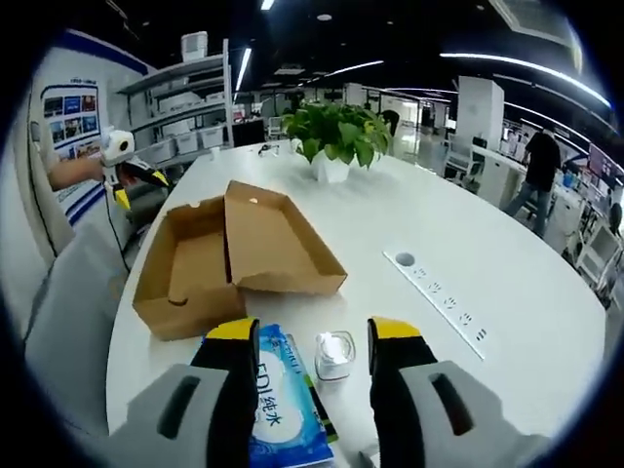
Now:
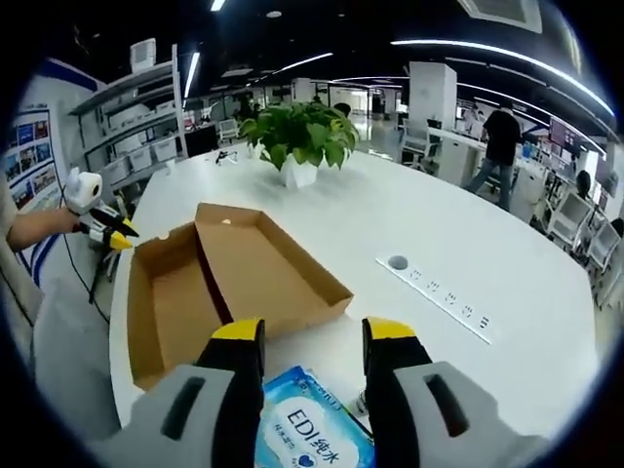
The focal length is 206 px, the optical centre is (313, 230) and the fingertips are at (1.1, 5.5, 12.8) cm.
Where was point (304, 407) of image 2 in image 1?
[268, 362]
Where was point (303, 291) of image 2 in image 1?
[305, 265]
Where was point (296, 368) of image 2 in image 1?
[274, 325]
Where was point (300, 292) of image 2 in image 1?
[302, 265]
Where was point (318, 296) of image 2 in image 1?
[315, 269]
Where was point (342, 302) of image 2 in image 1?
[335, 277]
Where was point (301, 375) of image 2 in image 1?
[276, 333]
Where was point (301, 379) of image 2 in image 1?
[275, 337]
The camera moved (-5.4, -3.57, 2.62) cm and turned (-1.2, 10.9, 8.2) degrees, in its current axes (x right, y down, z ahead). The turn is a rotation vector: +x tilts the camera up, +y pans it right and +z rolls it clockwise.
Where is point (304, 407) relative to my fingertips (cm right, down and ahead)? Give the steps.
Same point in image 1: (268, 362)
Lens distortion: significant, but it mostly cancels in the depth
With the camera's turn undone = (268, 362) rotated by (1.2, -10.9, -8.2) degrees = (246, 371)
Disparity in x = 246 - 304 = -58 px
Pixels from centre = 246 - 313 = -67 px
Depth = (focal length × move right - pixels from centre × move ahead) / disparity = (206 × (-5.4) - (-67) × 2.62) / (-58) = (-1112.4 - (-175.54)) / (-58) = -936.86 / (-58) = 16.2 cm
Right of the camera ≈ -0.9 cm
Down from the camera ≈ 19.2 cm
From the fingertips = (right, down, depth) - fingertips = (-0.9, 19.2, 16.2) - (1.1, 5.5, 12.8) = (-2.0, 13.7, 3.4) cm
Is that point where the fingertips would close? no
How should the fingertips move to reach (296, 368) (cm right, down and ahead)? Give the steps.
Same point in image 1: (274, 325)
Lens distortion: significant, but it mostly cancels in the depth
With the camera's turn undone = (274, 325) rotated by (1.2, -10.9, -8.2) degrees = (247, 332)
Disparity in x = 247 - 296 = -49 px
Pixels from centre = 247 - 313 = -66 px
Depth = (focal length × move right - pixels from centre × move ahead) / disparity = (206 × (-5.4) - (-66) × 2.62) / (-49) = (-1112.4 - (-172.92)) / (-49) = -939.48 / (-49) = 19.2 cm
Right of the camera ≈ -1.8 cm
Down from the camera ≈ 15.4 cm
From the fingertips = (right, down, depth) - fingertips = (-1.8, 15.4, 19.2) - (1.1, 5.5, 12.8) = (-2.9, 9.9, 6.4) cm
Is that point where the fingertips would close? no
